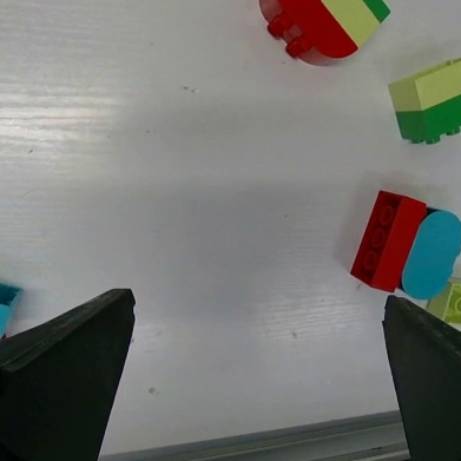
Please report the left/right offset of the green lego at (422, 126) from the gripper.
0.098 meters to the right.
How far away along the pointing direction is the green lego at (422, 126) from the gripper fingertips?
0.165 meters.
